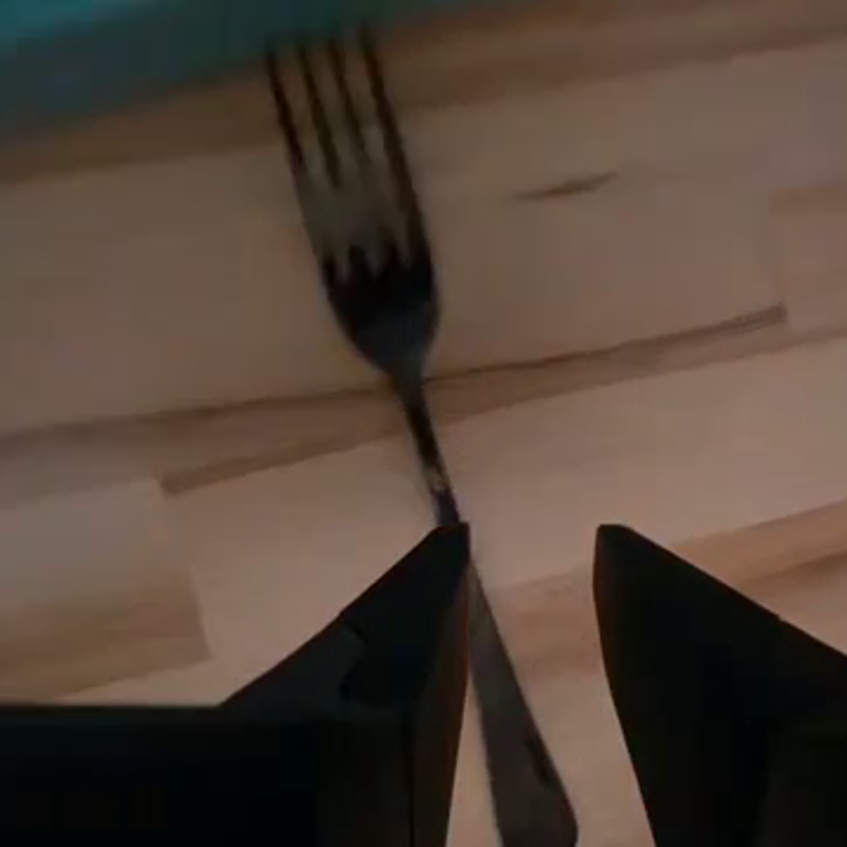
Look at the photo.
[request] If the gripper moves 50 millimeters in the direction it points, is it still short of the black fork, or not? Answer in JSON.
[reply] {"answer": true}
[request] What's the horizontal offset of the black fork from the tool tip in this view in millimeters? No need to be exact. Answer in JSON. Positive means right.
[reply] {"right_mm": -36}
